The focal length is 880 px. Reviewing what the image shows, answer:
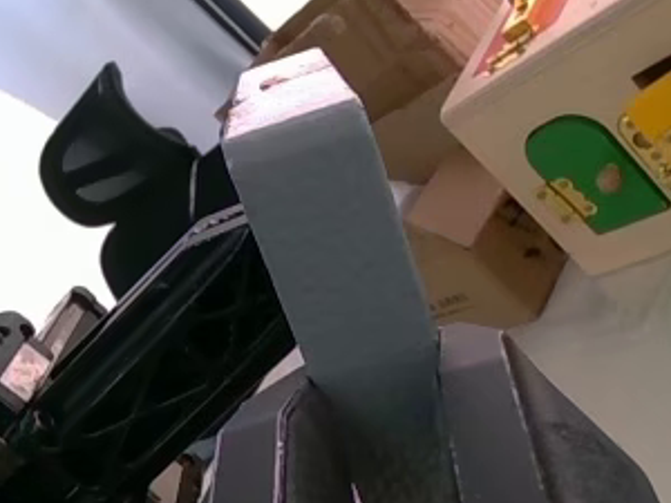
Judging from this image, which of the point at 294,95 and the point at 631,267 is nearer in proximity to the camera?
the point at 294,95

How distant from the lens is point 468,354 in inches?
3.58

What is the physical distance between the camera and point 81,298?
20.2 cm

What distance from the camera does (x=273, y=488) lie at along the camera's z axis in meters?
0.07

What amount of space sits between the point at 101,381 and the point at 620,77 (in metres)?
0.30

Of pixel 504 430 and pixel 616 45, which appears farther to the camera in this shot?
pixel 616 45

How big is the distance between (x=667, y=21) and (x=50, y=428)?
302mm

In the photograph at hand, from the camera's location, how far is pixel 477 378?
0.09 m

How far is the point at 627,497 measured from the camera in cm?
6.7

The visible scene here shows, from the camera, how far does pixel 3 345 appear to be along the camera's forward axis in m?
0.17

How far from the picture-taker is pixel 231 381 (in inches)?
6.19

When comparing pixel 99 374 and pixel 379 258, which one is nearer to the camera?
pixel 379 258

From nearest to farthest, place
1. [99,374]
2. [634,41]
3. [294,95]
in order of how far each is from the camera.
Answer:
[294,95] < [99,374] < [634,41]

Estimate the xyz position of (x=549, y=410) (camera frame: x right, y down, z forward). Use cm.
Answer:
(1.9, 1.4, 7.6)

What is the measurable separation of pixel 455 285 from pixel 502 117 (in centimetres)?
11.4

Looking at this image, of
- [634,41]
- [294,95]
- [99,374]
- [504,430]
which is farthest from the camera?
[634,41]

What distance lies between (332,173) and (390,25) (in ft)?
1.69

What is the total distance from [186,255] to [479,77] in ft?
1.04

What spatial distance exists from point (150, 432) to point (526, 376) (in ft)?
0.30

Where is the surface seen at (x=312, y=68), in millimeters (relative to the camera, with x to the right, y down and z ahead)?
(-3, -25, 125)

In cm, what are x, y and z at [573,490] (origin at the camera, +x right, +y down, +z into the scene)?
(1.8, 1.8, 6.6)

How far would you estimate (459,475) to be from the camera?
0.07 metres

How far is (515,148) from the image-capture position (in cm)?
44.3
